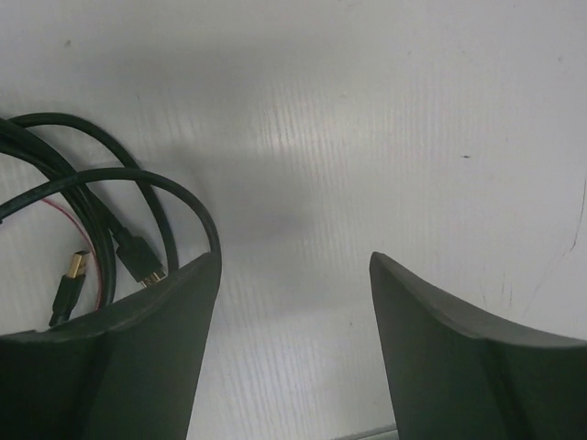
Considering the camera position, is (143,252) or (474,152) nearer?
(143,252)

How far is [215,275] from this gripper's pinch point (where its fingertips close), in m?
0.033

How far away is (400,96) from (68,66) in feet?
0.544

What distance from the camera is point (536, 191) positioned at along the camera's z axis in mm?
226

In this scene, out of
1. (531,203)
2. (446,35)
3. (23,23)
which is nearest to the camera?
(23,23)

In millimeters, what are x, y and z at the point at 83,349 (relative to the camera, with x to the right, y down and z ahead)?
(-35, 20, 58)

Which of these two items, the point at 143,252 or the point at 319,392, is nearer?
the point at 143,252

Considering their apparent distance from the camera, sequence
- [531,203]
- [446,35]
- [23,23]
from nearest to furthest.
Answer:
[23,23]
[446,35]
[531,203]

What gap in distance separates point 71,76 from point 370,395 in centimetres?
25.3

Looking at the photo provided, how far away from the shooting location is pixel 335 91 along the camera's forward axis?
7.42 inches

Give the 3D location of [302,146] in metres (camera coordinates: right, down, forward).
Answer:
(0.004, -0.042, 0.192)

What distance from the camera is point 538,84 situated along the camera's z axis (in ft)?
0.686

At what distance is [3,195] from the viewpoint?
171mm

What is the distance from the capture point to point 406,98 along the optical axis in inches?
7.74

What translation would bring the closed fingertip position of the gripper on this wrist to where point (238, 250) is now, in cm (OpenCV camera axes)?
(-3.0, -0.3, 5.0)

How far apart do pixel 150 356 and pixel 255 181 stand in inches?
4.80

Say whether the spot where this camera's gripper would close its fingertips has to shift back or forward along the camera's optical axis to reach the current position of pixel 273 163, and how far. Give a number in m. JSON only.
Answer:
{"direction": "forward", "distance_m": 0.042}

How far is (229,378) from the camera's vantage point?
218 mm

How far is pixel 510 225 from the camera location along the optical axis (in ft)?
0.751

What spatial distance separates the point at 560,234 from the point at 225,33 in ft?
0.798

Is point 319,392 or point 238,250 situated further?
point 319,392

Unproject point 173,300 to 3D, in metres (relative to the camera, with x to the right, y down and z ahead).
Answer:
(-0.033, 0.021, 0.099)

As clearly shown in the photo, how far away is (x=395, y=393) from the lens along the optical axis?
11.5 cm

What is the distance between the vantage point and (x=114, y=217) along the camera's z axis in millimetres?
179

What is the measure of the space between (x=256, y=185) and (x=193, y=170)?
33 millimetres

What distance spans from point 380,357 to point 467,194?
11.8 cm

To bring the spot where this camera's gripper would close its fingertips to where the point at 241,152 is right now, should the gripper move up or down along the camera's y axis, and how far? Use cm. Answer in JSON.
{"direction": "up", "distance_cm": 5.5}
